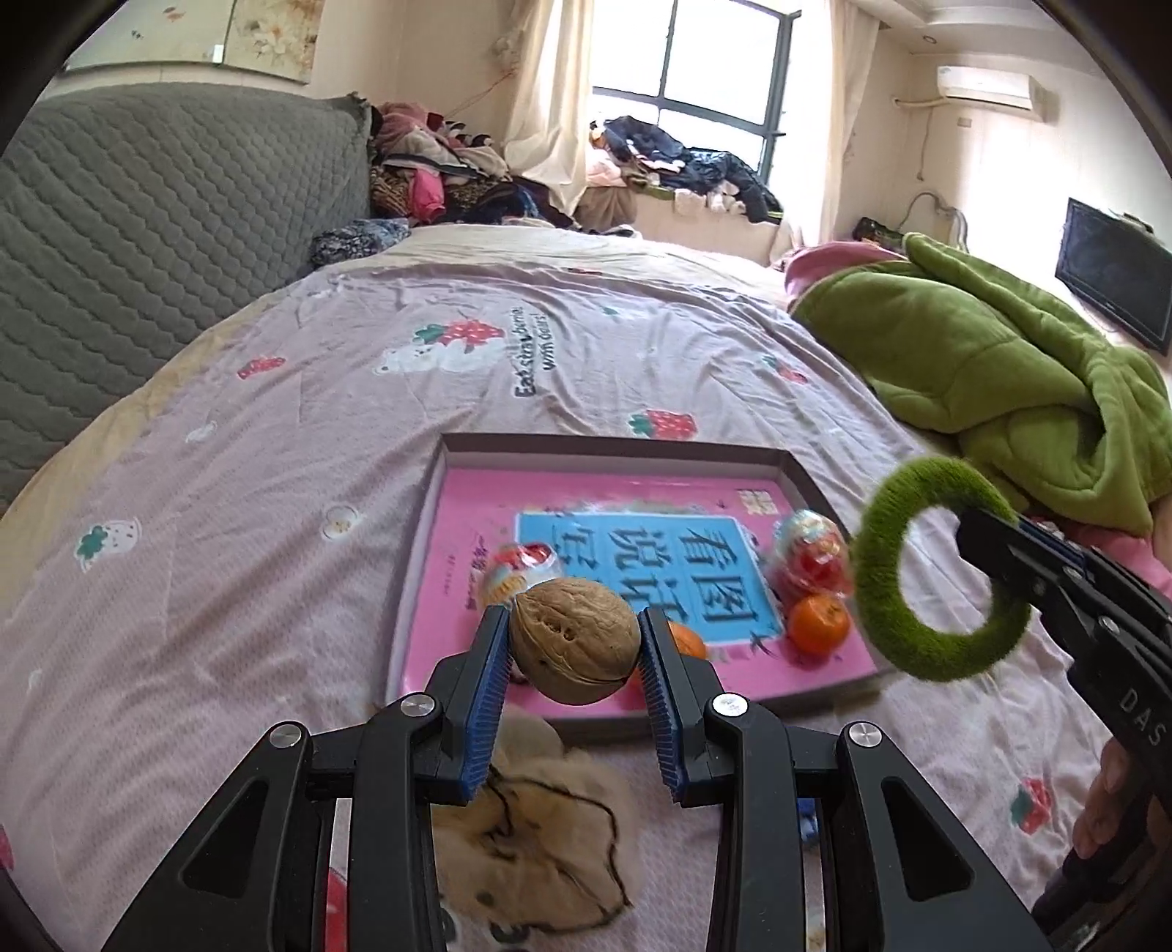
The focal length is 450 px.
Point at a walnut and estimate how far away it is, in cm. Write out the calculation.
Position in the image: (571, 633)
Endpoints: (510, 641), (639, 641)
Apparent size = 639 − 510 = 129 px
True size ≈ 3.2 cm
Depth = focal length × true size ÷ apparent size = 450 × 3.2 ÷ 129 = 11.2 cm
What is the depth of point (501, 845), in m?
0.137
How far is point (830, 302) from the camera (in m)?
0.671
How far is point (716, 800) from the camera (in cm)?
6.5
